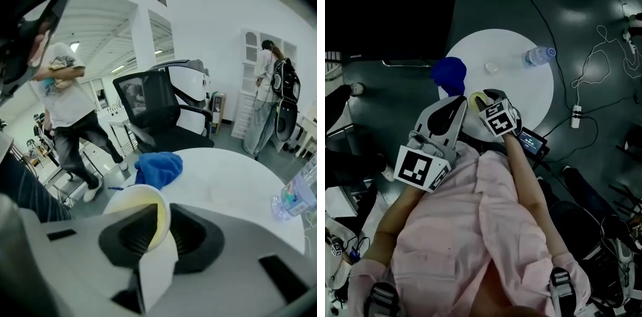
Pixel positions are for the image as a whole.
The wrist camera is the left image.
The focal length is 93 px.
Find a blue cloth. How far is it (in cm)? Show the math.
Pixel: (160, 168)
Endpoints: (137, 172), (182, 170)
Apparent size = √((182 − 137)² + (172 − 170)²) = 45 px
True size ≈ 11.2 cm
Distance from the camera = focal length × true size ÷ apparent size = 93 × 11.2 ÷ 45 = 23.1 cm
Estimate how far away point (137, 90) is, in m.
0.607
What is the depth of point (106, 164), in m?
1.588
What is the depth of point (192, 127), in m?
0.946
